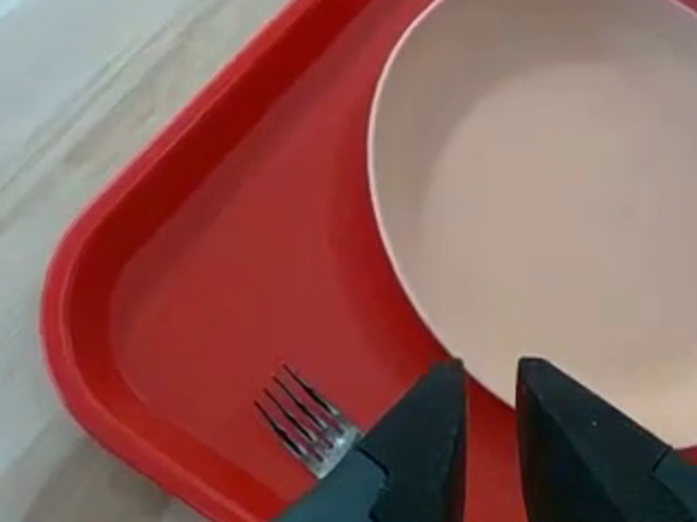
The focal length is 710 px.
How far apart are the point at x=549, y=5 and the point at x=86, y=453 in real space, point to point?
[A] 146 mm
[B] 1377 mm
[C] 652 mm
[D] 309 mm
[D] 309 mm
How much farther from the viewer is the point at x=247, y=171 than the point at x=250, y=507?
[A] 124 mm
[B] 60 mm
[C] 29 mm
[B] 60 mm
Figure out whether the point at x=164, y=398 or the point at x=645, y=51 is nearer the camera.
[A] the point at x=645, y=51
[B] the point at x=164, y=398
[B] the point at x=164, y=398
